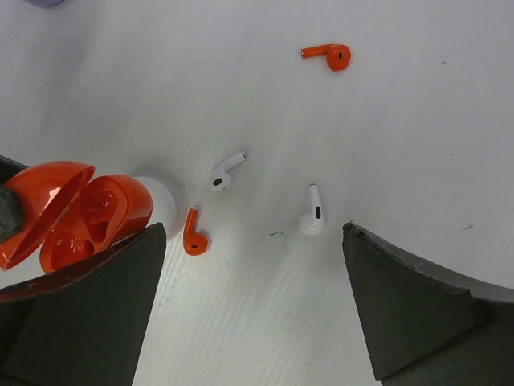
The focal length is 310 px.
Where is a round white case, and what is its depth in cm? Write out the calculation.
Position in the image: (163, 201)
Edges: (151, 178), (169, 237)
Size in pixels = sqrt((169 - 151)**2 + (237 - 178)**2) = 62 px
Real size ~ 4.3 cm
Distance = focal length * real size / size in pixels = 310 * 4.3 / 62 = 21.5 cm
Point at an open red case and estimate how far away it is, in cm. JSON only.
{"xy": [72, 213], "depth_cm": 11.8}
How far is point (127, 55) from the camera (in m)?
0.223
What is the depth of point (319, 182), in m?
0.212
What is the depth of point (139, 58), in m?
0.223
